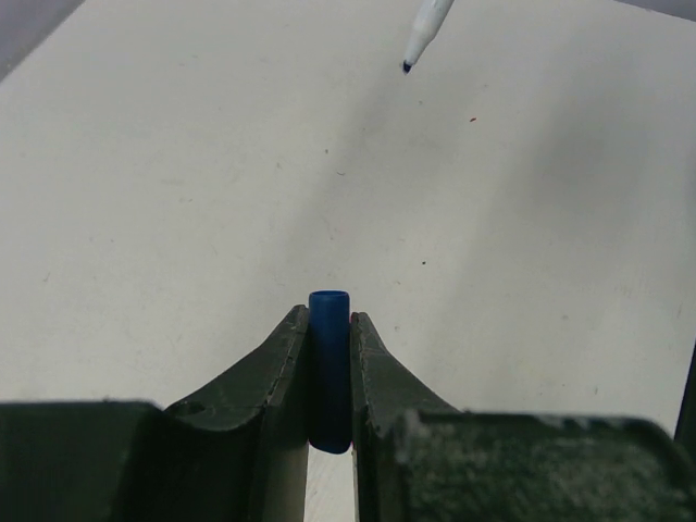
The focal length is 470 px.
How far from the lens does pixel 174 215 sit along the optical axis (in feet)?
1.380

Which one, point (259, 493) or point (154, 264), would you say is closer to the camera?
point (259, 493)

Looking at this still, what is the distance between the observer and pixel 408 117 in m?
0.455

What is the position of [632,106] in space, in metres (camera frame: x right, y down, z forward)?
(0.273, -0.149, 0.449)

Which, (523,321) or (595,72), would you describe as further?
(595,72)

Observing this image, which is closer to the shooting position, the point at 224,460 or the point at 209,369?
the point at 224,460

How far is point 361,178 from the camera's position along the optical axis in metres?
0.427

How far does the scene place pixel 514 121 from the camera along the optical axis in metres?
0.447

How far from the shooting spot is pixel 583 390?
1.117 ft

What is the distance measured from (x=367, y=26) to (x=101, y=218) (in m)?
0.336

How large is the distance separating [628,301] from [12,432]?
41.4 centimetres

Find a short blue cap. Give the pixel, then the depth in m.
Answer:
(331,306), 0.122 m

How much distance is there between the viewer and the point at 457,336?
0.362 metres

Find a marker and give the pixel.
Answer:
(421, 36)

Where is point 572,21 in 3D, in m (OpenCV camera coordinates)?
(0.240, -0.256, 0.500)

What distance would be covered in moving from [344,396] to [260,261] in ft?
0.939

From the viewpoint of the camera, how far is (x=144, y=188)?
43.5cm

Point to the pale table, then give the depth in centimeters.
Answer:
(140, 218), 42.2 centimeters

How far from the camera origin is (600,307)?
1.201ft

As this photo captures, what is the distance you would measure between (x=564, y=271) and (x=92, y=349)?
0.384 metres
